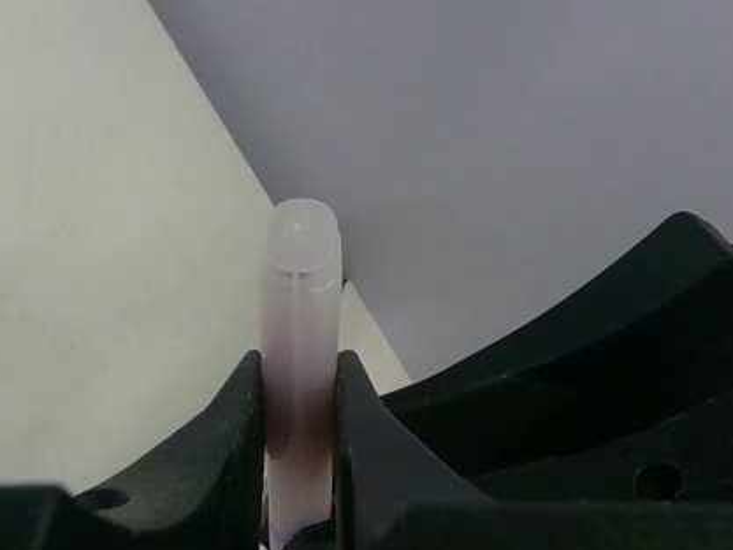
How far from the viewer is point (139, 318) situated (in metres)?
0.467

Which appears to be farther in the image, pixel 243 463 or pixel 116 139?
pixel 116 139

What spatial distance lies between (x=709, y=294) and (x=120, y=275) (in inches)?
15.43

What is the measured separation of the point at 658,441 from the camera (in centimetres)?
14.8

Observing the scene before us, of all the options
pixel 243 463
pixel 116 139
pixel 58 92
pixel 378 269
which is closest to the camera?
pixel 243 463

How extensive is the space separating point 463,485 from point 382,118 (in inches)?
26.73

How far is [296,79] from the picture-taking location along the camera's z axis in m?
0.726

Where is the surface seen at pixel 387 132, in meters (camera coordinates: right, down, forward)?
(0.022, -0.152, 0.736)

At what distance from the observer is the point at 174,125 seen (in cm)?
61.7

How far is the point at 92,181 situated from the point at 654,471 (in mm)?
434

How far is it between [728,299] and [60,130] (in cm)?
44.1

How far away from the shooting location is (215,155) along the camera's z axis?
0.667m

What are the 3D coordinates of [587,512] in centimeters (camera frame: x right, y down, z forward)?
(1.1, 1.2, 3.5)

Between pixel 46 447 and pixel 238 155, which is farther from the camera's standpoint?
pixel 238 155

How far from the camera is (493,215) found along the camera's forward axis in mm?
759

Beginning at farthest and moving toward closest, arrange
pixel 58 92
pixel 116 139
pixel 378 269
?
1. pixel 378 269
2. pixel 116 139
3. pixel 58 92

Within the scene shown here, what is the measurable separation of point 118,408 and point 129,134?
0.784 ft

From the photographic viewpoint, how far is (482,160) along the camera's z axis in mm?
735

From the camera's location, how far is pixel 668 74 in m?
0.670

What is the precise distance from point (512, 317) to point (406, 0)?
1.205ft

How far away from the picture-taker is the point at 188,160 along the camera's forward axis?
61.5 centimetres

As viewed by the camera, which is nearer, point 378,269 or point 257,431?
point 257,431

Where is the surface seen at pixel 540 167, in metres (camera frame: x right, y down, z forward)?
(0.182, -0.112, 0.728)
